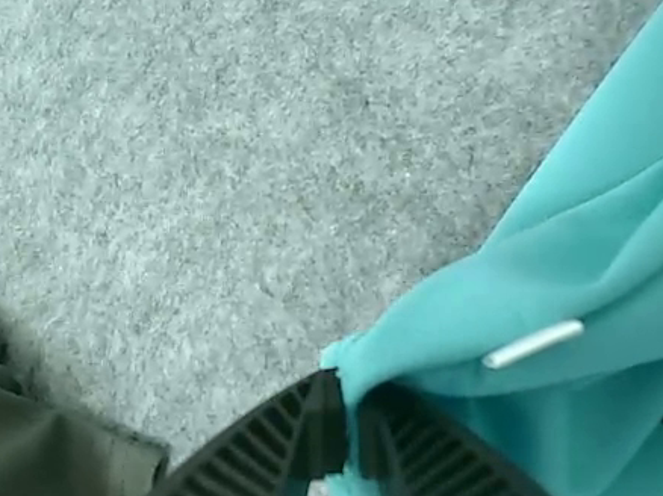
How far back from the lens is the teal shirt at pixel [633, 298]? 11.8 cm
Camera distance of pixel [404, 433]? 11.1 cm
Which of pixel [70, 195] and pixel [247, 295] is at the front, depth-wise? Pixel [247, 295]
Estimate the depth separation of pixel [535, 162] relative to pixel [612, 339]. 5.5 cm
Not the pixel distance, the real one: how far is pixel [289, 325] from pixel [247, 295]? 1.9 cm
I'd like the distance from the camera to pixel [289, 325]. 20.4 cm
